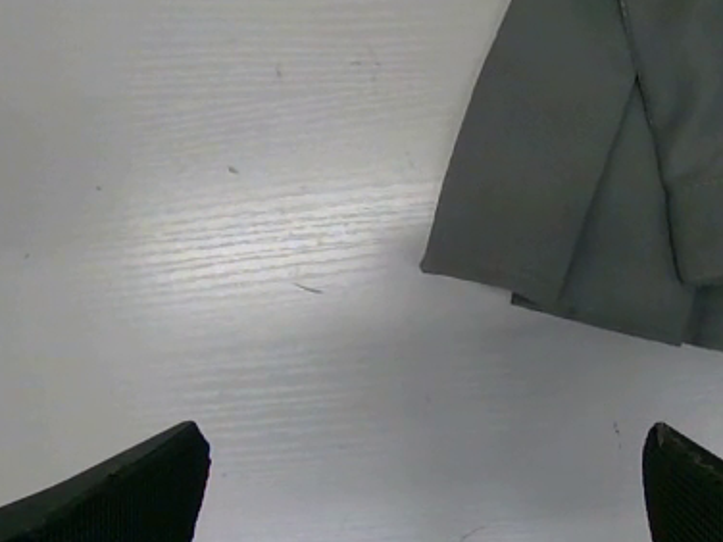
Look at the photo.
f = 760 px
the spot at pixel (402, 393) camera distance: 12.6 inches
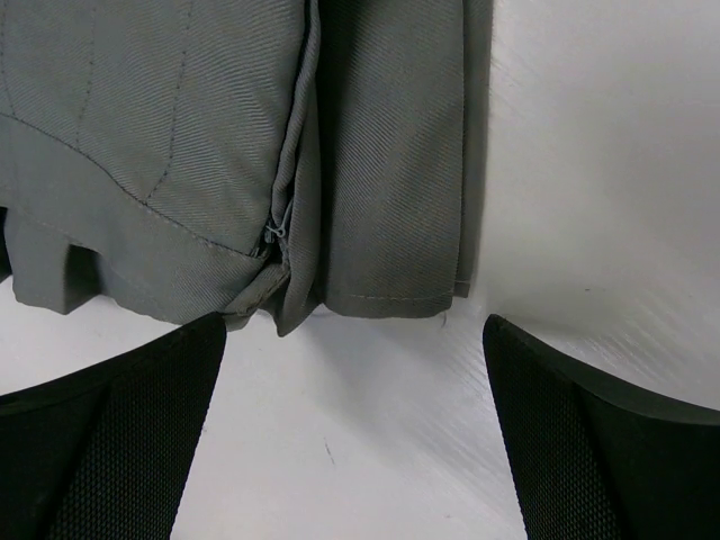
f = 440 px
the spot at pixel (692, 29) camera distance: 4.2 inches
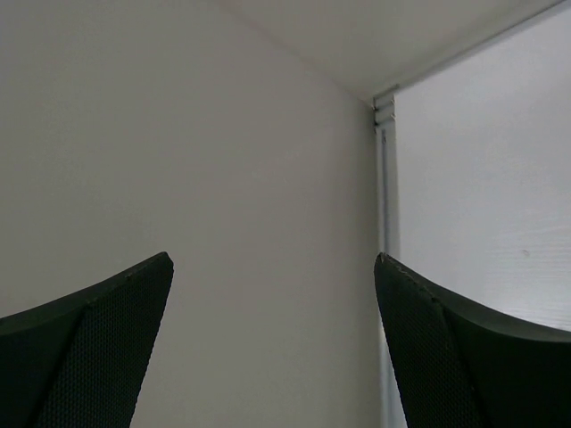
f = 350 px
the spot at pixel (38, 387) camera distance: 2.7 inches
